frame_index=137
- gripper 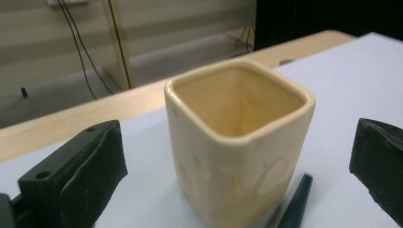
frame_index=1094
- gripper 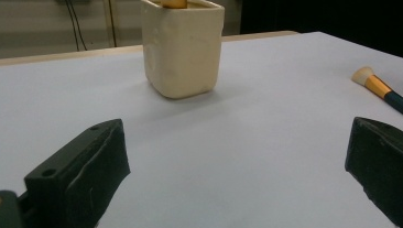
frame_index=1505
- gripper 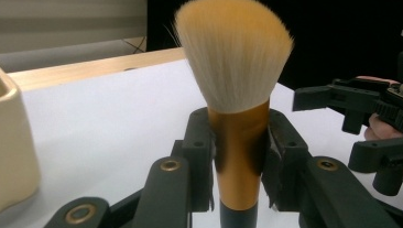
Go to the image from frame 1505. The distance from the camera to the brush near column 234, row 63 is 72 millimetres.
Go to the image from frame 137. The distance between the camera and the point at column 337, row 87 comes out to 360 millimetres.
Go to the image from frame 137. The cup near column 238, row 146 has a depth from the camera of 124 millimetres.
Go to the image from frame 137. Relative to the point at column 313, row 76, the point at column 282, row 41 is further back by 1062 millimetres.
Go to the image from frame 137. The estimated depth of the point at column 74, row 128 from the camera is 330 millimetres.
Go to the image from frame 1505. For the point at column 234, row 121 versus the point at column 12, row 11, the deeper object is the point at column 12, row 11.
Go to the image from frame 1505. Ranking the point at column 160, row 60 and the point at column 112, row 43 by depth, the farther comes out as the point at column 112, row 43.
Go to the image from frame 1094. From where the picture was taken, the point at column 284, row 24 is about 1457 millimetres away.
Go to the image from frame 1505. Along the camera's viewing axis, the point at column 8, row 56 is 1355 millimetres out.
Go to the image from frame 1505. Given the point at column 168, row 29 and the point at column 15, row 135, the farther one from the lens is the point at column 168, row 29.
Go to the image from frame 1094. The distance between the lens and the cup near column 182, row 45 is 263 millimetres.
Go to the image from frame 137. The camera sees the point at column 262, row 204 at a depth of 183 millimetres.
